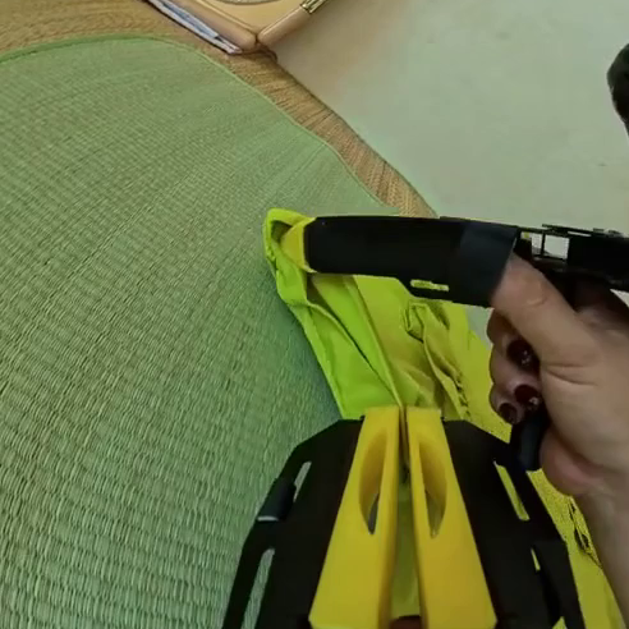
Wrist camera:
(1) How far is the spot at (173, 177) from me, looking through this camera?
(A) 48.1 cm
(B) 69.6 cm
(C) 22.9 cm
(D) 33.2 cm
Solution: (D)
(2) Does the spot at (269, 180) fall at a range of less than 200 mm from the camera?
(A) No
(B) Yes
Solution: (A)
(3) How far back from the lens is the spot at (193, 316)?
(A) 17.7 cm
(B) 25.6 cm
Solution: (B)
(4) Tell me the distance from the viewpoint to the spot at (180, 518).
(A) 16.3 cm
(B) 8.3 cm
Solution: (A)
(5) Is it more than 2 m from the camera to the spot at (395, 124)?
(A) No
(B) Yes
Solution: (A)
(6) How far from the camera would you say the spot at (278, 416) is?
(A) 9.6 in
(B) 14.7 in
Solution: (A)
